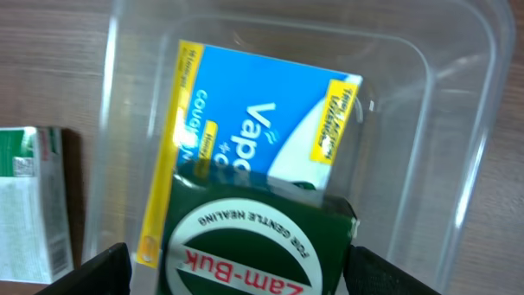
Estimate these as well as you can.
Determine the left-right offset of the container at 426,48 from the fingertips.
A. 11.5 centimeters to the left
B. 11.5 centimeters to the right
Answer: B
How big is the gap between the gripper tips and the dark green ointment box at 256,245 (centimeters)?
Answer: 0.6 centimeters.
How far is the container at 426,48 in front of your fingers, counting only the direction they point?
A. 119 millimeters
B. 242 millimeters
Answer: A
